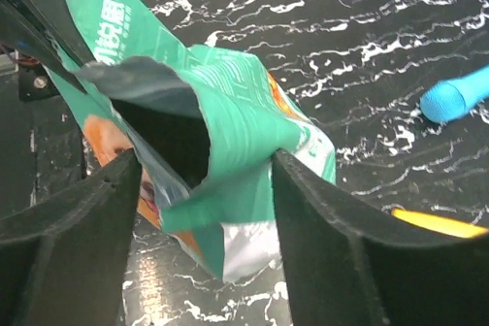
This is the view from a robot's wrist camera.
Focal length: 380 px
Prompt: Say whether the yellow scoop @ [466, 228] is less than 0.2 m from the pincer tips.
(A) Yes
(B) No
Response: (B) No

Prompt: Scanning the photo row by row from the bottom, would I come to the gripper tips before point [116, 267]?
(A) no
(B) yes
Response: (A) no

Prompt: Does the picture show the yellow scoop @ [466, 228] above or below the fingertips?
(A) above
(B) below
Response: (B) below

